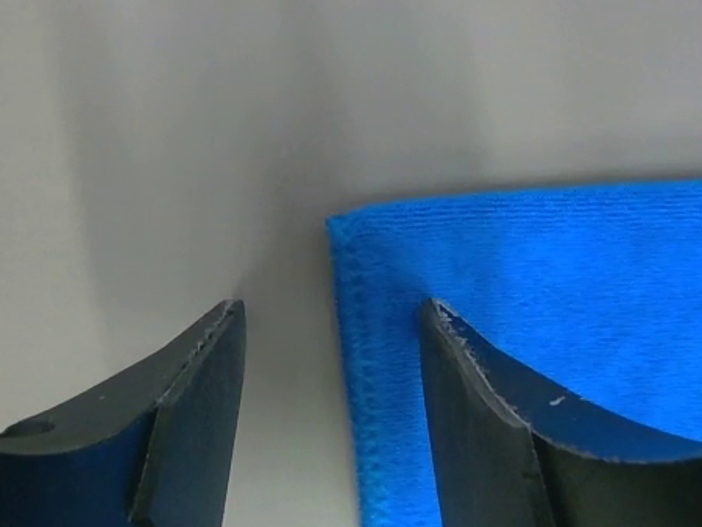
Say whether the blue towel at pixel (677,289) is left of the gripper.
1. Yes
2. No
2
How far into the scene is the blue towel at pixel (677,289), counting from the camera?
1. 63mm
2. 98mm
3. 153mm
3
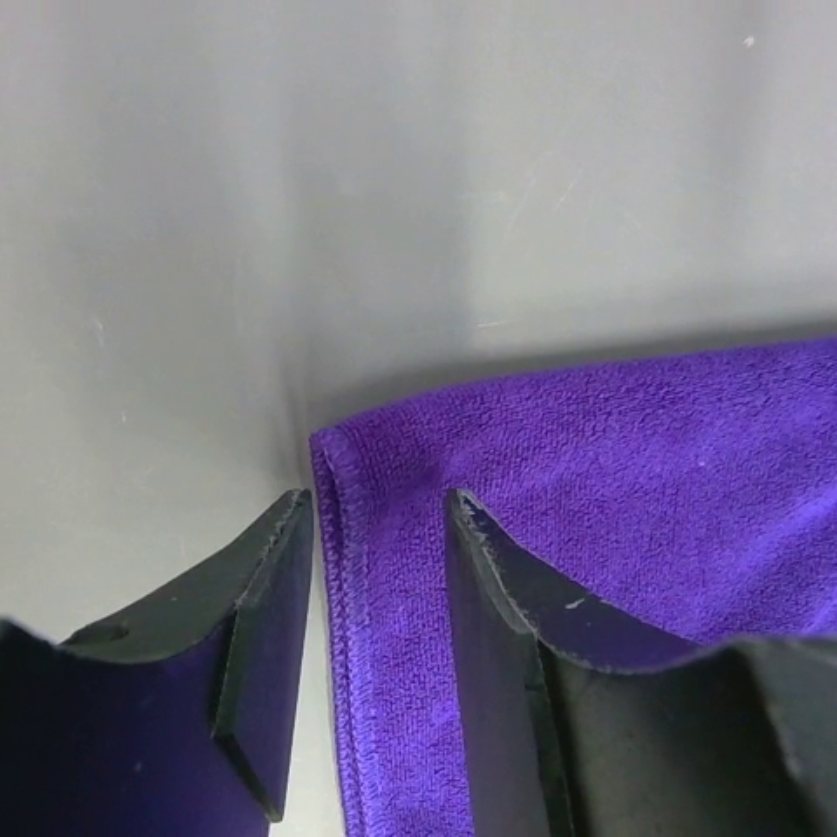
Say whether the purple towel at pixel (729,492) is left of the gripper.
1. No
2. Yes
1
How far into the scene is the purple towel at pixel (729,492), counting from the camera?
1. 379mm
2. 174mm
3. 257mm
2
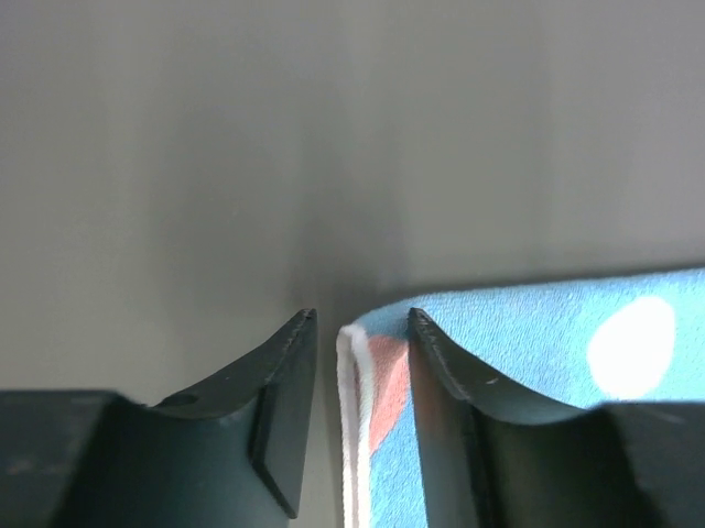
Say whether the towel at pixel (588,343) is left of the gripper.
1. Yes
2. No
2
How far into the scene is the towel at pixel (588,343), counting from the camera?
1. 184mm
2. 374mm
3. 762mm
1
